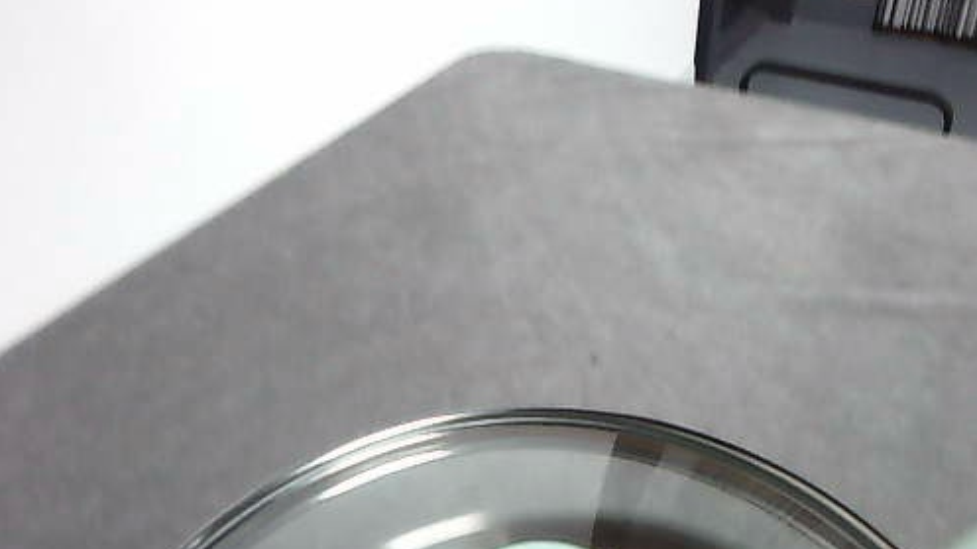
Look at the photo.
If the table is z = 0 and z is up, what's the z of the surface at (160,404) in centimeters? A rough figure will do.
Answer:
0 cm
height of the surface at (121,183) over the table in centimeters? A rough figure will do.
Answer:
5 cm
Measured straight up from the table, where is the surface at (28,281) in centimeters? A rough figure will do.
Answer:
3 cm
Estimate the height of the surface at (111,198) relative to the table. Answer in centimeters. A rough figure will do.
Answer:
5 cm
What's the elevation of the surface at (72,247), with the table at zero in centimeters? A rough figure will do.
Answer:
3 cm
